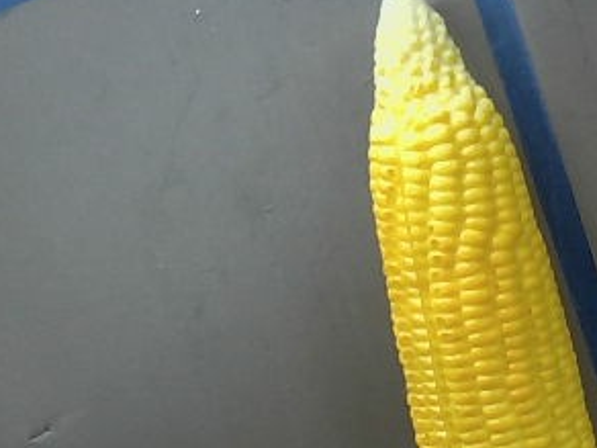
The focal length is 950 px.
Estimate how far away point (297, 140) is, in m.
0.292
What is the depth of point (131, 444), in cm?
32.6
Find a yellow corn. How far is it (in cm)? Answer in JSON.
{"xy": [495, 404], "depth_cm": 25.4}
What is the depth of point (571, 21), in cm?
27.1
